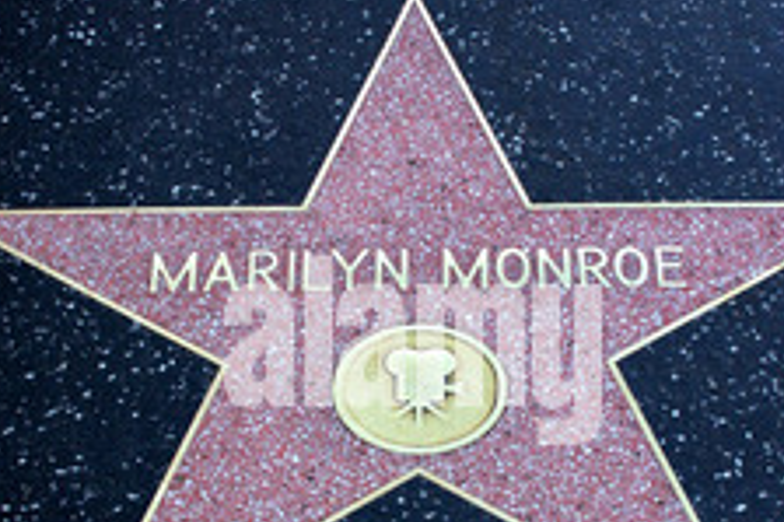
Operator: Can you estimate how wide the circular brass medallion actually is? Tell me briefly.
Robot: 0.15 m or so.
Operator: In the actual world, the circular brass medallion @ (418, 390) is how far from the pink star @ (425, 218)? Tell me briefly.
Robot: That's roughly 0.20 m.
